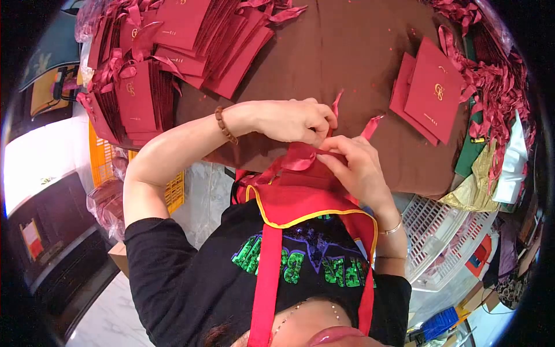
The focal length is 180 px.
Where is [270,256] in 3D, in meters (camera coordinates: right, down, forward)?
(-0.008, 0.094, 0.193)

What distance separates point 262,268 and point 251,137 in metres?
0.213

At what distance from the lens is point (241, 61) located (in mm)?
240

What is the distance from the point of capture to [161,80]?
242 mm

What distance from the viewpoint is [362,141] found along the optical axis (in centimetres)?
24.2

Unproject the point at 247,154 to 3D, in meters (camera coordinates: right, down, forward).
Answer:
(-0.056, -0.039, 0.320)

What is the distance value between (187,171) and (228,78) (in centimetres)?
85.3

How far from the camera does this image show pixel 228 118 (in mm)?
186

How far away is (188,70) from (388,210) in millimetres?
374

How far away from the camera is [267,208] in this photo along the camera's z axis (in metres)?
0.251

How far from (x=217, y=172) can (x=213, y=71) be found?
2.477ft

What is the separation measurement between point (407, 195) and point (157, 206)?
113.5 centimetres

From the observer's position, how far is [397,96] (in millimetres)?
231

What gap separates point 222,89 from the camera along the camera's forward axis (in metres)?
0.261

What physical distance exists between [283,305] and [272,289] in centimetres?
2.3

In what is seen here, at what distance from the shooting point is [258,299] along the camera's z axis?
15.3cm

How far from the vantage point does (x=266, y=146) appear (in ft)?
1.014

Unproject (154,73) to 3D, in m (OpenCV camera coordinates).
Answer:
(-0.215, -0.180, 0.216)
